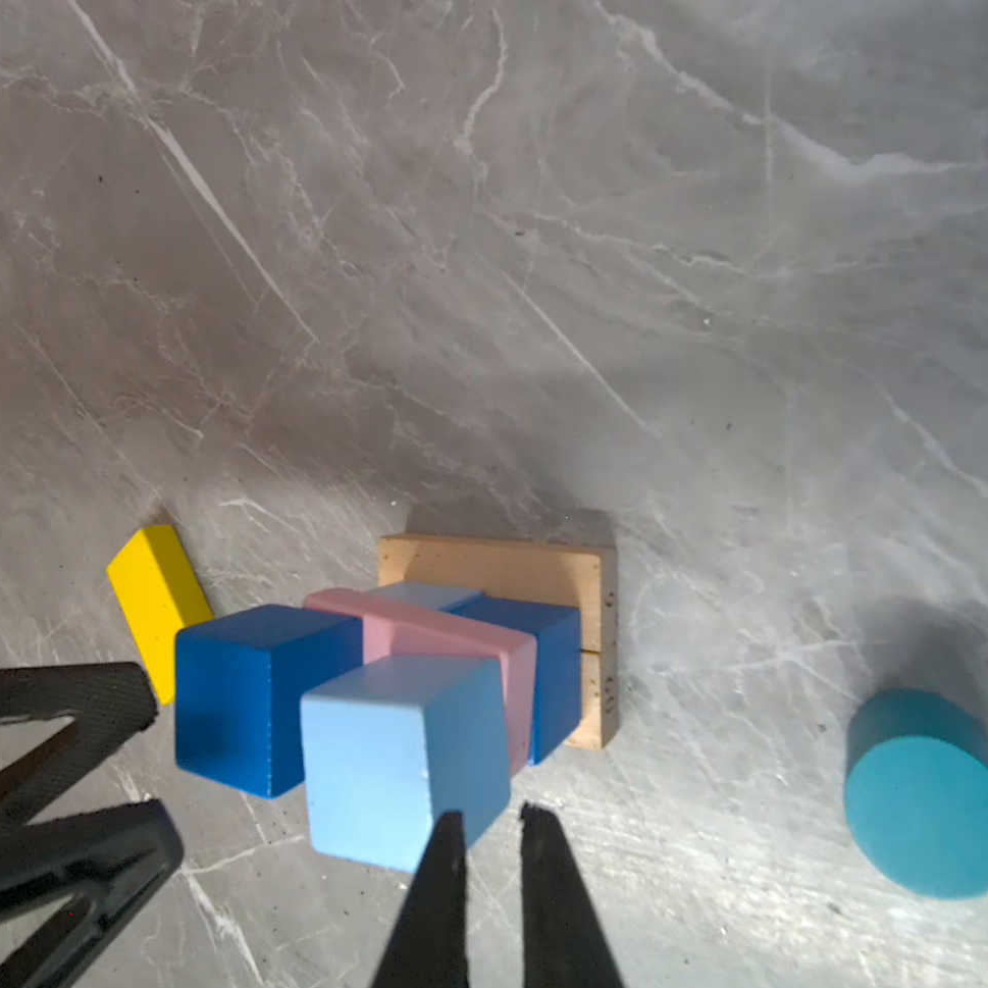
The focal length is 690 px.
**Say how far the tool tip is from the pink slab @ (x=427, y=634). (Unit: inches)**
It's 2.5 inches.

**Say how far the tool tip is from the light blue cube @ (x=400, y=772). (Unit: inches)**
It's 1.3 inches.

